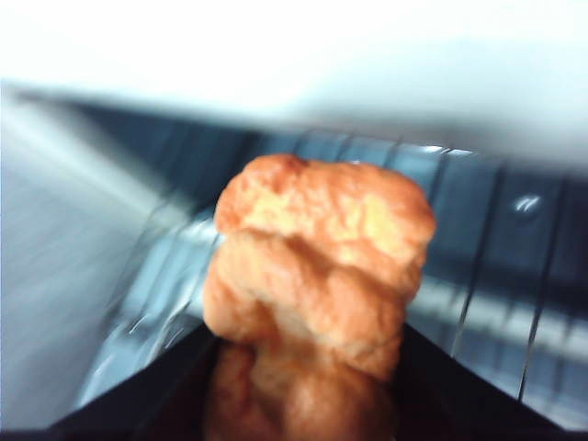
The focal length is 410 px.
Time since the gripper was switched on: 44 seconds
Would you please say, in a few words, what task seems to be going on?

Possibly handling an item near a rack.

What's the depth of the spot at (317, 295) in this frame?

8.0 cm

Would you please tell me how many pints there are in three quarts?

There are six pints in three quarts.

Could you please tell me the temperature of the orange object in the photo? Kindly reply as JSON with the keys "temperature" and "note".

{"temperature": null, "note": "I'm sorry, but the temperature can't be told from the photo."}

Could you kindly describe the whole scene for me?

A lumpy orange object with a rough surface stands out in the middle of the view, in front of what looks like a rack with thin bars. The surroundings are blurry, with pale surfaces at the top and left and darker bluish areas behind. Dark shapes can be seen along the bottom edge.

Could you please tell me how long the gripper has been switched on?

The gripper has been switched on for 44 seconds.

